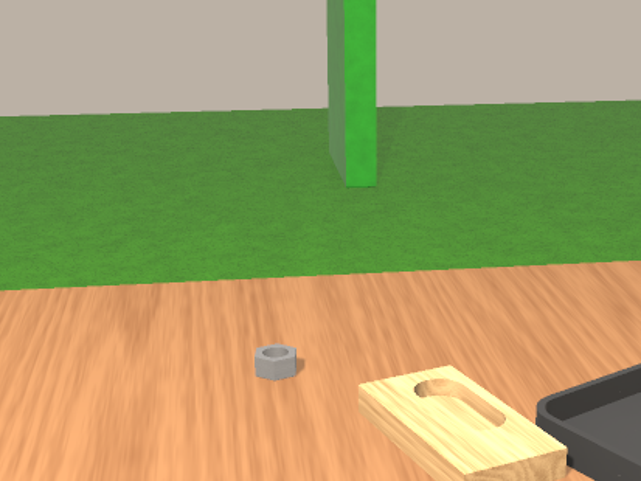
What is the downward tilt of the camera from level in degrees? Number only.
17
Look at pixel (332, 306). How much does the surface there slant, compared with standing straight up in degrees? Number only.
90
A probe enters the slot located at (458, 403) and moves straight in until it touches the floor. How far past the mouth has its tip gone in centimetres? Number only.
0.8
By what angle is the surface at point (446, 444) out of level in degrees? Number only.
1
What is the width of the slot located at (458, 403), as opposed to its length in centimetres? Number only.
2.4
